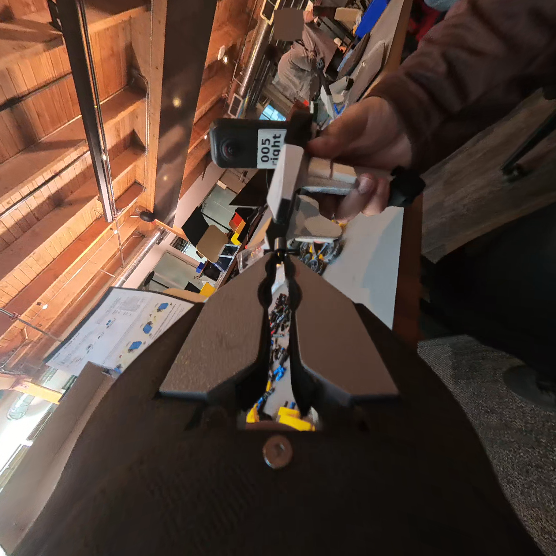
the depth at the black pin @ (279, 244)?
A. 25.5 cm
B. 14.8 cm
B
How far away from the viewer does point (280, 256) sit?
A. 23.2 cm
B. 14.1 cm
B
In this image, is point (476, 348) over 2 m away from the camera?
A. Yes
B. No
B
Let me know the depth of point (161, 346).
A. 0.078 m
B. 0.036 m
A
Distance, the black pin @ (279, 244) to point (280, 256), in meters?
0.011 m
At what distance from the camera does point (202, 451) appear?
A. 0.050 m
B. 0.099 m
A
